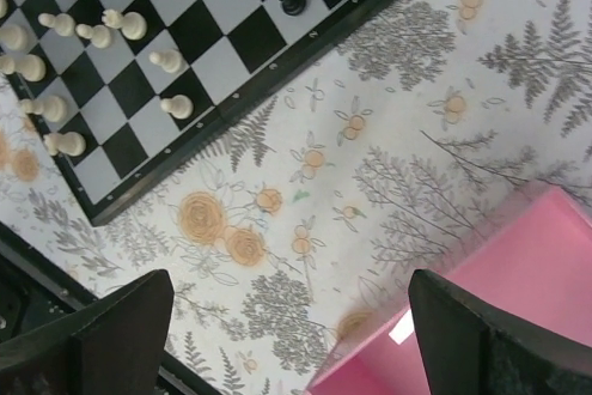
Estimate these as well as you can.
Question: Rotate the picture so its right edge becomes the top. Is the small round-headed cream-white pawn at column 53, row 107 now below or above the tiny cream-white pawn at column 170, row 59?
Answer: below

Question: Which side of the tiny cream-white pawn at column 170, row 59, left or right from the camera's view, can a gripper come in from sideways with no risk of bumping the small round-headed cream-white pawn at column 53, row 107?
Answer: right

